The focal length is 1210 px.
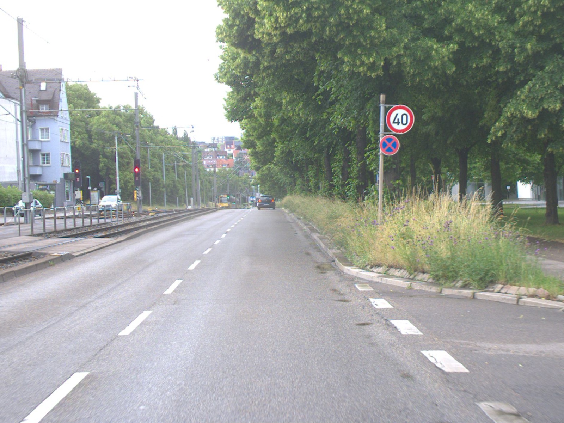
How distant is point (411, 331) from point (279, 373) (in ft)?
12.3

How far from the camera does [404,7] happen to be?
93.6ft

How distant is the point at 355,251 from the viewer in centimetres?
2784

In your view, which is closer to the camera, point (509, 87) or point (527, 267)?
point (527, 267)

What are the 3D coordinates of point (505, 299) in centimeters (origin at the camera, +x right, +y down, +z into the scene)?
(321, 126, 1736)

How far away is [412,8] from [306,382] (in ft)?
67.7

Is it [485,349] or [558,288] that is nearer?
[485,349]

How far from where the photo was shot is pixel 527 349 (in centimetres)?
1234

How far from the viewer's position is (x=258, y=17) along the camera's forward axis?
32190 mm

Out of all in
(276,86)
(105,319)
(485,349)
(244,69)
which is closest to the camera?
(485,349)

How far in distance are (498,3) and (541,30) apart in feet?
4.44

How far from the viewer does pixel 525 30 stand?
2967 centimetres

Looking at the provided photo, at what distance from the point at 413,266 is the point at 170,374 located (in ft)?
35.9

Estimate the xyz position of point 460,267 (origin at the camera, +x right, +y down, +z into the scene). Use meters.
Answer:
(2.85, 0.88, 19.25)

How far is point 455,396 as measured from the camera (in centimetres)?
933

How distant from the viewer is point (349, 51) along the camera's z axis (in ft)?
91.9

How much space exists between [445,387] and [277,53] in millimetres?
23383

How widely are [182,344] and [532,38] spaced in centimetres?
1926

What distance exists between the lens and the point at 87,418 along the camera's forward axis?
27.5 ft

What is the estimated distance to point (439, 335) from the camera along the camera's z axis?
13.5 metres

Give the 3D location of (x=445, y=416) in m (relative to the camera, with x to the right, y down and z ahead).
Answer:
(1.15, 1.43, 8.48)

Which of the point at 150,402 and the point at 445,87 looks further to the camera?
the point at 445,87

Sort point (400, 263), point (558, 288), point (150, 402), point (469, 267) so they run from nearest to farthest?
point (150, 402), point (558, 288), point (469, 267), point (400, 263)
